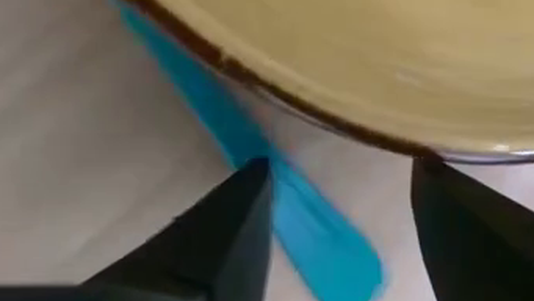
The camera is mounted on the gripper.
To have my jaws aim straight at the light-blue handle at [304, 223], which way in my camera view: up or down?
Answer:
down
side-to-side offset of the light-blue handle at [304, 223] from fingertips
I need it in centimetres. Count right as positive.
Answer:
-0.9
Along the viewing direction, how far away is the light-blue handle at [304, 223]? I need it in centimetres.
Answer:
11.6
